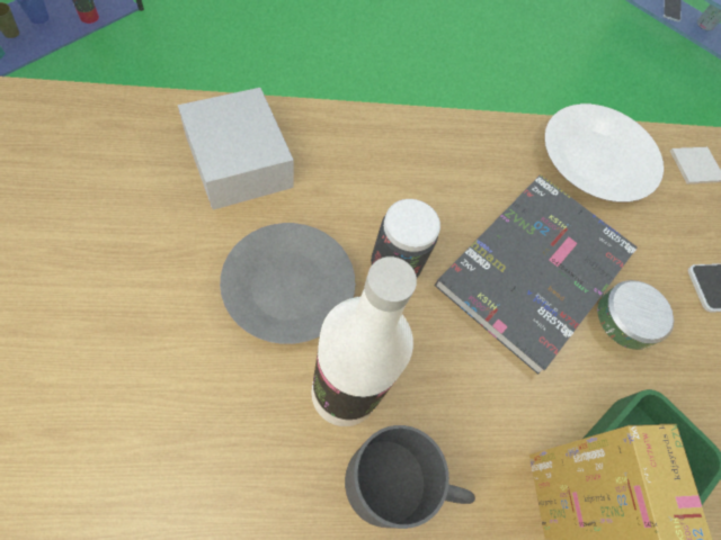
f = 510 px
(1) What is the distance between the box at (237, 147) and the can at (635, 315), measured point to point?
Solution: I get 54 cm.
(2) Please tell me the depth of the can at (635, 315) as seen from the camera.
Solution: It's roughly 63 cm from the lens.
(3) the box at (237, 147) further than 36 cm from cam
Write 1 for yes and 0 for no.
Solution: 1
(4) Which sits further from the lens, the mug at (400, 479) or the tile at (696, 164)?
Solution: I think the tile.
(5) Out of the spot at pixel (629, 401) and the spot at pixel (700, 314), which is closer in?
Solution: Going with the spot at pixel (629, 401).
